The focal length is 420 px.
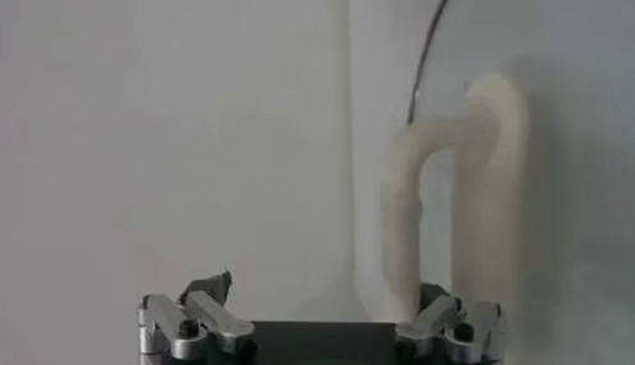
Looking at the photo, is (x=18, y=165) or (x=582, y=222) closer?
(x=582, y=222)

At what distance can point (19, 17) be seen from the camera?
0.432 metres

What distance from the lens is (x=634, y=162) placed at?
0.438ft

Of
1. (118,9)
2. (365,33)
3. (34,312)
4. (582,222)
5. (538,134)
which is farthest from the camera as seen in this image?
(34,312)

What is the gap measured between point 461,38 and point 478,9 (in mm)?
20

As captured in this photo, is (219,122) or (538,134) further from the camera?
(219,122)

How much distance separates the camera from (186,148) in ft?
1.607

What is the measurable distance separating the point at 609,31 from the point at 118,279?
1.789ft

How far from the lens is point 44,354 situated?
0.532 metres

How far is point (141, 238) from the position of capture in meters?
0.510

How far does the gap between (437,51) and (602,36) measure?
0.394 ft

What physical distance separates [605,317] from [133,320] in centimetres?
53.2

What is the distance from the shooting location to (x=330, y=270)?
55.3 cm

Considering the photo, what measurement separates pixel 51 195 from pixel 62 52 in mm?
168

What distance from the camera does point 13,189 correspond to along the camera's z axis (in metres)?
0.475

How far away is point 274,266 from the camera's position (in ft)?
1.777

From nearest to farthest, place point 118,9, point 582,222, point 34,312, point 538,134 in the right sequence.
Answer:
point 582,222, point 538,134, point 118,9, point 34,312

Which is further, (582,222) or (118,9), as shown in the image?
(118,9)

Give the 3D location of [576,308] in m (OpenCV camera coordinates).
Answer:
(0.098, 0.048, 0.163)

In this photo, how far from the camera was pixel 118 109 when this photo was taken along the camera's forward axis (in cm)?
46.9

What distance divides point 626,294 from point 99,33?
1.647 feet

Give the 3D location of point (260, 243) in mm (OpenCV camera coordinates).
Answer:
(-74, 78, 531)

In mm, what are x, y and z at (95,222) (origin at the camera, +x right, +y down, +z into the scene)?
(-273, 49, 498)
